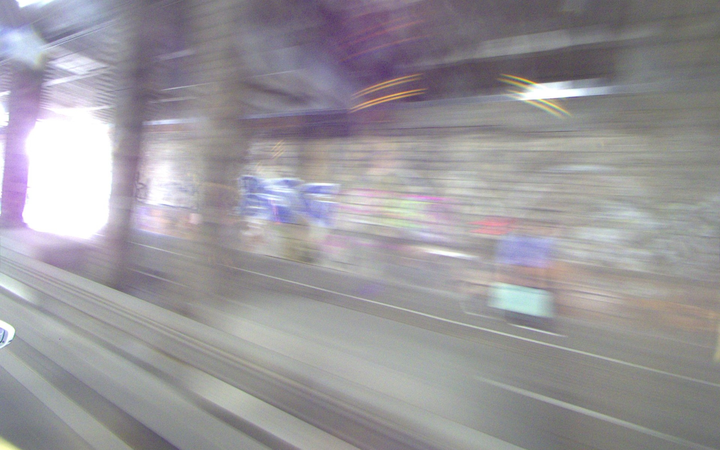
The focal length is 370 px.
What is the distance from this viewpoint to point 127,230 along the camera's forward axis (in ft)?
14.2

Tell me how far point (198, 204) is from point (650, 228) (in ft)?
10.5

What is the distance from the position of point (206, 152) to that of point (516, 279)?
4809mm

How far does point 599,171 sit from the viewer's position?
7102 millimetres

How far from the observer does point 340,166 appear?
1020 cm

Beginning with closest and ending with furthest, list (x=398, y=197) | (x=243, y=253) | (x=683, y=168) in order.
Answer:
1. (x=683, y=168)
2. (x=398, y=197)
3. (x=243, y=253)

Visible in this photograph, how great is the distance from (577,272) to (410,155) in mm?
4404

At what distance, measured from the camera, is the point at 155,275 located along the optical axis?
22.4 feet

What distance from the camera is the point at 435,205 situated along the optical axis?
8.75 metres

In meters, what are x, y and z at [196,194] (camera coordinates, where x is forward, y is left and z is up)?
(3.28, 1.46, 0.34)

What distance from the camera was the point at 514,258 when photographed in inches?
233

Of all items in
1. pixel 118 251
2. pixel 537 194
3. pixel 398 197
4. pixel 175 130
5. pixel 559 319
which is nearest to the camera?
pixel 118 251

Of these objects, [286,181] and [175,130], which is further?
[175,130]

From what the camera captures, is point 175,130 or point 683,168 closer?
point 683,168

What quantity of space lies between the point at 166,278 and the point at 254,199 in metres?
5.55

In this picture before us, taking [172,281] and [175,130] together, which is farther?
[175,130]

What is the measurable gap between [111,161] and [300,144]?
7.16m

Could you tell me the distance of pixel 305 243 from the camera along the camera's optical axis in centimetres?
1058

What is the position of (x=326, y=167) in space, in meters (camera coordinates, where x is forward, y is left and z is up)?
(10.45, 1.00, 1.85)

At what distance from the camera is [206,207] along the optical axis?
323 centimetres

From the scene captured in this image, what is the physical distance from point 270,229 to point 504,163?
271 inches

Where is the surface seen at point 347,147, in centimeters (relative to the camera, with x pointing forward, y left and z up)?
(1012, 40, 230)

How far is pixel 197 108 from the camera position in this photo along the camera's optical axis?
333cm
